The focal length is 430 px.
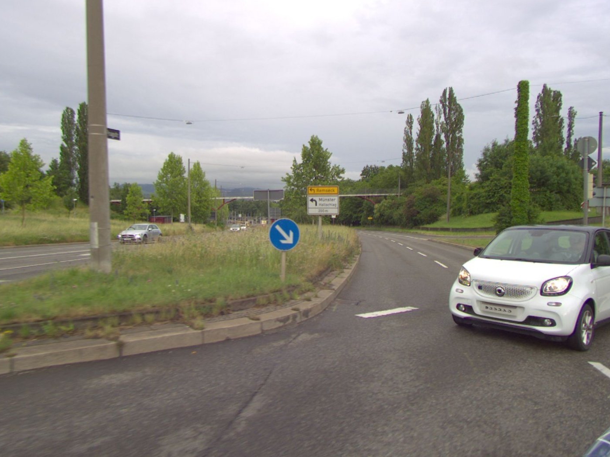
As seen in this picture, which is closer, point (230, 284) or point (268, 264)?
point (230, 284)

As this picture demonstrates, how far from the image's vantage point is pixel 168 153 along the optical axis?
218 feet

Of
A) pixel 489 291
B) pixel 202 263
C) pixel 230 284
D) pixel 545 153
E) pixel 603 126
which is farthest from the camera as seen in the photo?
pixel 545 153

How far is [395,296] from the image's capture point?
8892 millimetres

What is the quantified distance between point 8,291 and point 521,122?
3668 cm

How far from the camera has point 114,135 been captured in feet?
28.0

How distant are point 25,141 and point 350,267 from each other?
30408 mm

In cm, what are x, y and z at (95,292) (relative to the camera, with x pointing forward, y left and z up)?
(551, 276, -82)

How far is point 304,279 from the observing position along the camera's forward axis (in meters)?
8.83

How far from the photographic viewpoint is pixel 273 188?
26.8 metres

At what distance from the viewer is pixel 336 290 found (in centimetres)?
881

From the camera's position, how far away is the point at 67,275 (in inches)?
290

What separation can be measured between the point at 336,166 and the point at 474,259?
142ft

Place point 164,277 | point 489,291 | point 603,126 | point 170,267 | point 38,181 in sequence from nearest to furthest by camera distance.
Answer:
point 489,291, point 164,277, point 170,267, point 38,181, point 603,126

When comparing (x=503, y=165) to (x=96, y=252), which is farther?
(x=503, y=165)

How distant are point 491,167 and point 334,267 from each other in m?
53.1

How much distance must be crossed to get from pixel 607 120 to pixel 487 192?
13.9m

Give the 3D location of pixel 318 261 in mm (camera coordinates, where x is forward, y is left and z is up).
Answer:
(10840, -327, -803)

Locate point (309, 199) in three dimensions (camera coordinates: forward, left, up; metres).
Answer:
(17.31, -0.14, 1.13)

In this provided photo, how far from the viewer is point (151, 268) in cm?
942

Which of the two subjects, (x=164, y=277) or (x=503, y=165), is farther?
(x=503, y=165)

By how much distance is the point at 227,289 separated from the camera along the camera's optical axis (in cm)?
657

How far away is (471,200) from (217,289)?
5885 centimetres
